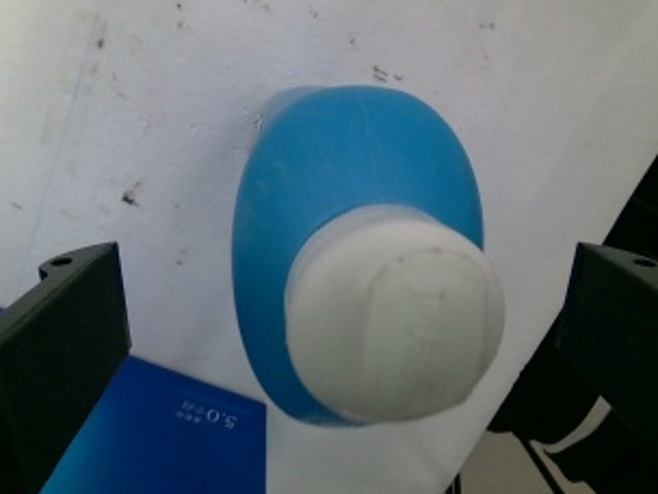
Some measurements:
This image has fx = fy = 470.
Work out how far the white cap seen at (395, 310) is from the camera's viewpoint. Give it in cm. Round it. About 6 cm.
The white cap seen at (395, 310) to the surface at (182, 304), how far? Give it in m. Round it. approx 0.22 m
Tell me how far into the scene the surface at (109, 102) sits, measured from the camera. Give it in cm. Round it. I'd estimate 23 cm.
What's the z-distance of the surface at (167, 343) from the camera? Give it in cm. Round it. Estimated at 27 cm.
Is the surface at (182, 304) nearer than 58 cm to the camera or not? yes
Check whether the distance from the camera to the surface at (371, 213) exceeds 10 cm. no
